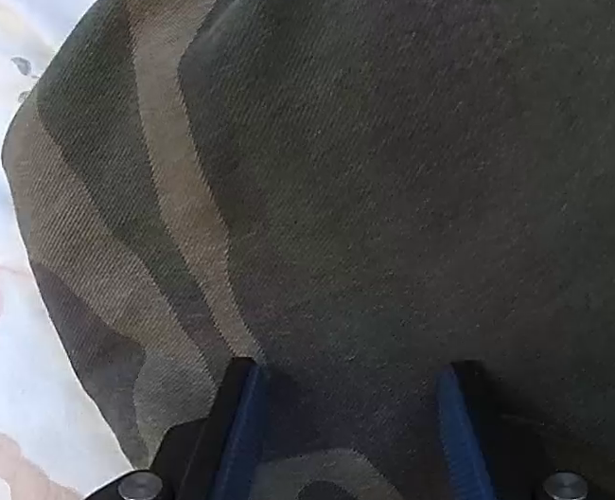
Question: Which object lies further away from the lens, the point at (606, 200) or the point at (70, 209)?
Answer: The point at (70, 209).

Question: Quick one: depth of the point at (208, 354)?
Answer: 12.7 cm.

Question: The point at (377, 471) and the point at (55, 225): distance?
Answer: 9.5 cm.

Question: Would you say the point at (610, 151) or the point at (55, 225) is farther from the camera?
Answer: The point at (55, 225).

Question: Please report the distance between the lens and the point at (377, 471).
Answer: 11.6 cm.

Question: what is distance of the point at (546, 36) to the camera
Answer: 10.2 cm.

Question: how far the point at (208, 354) from the point at (546, 36)
Answer: 9.8 cm.

